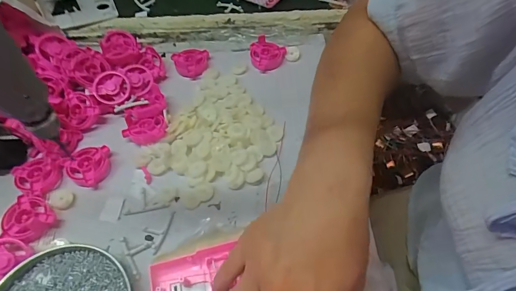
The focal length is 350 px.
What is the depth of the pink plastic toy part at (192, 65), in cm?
53.0
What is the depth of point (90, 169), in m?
0.41
